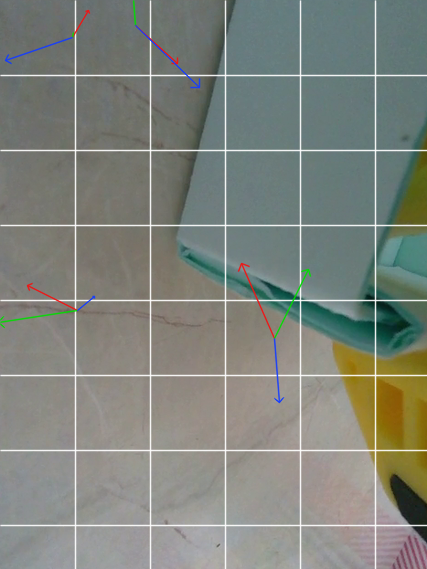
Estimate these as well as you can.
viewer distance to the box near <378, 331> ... 4.8 cm.
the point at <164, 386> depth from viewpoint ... 8.2 cm.
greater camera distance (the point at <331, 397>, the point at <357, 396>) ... The point at <331, 397>.
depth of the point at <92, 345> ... 6.6 cm.
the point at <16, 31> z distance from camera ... 4.4 cm.
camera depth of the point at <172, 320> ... 7.6 cm.
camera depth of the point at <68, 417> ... 6.8 cm.
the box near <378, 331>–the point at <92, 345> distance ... 4.9 cm.
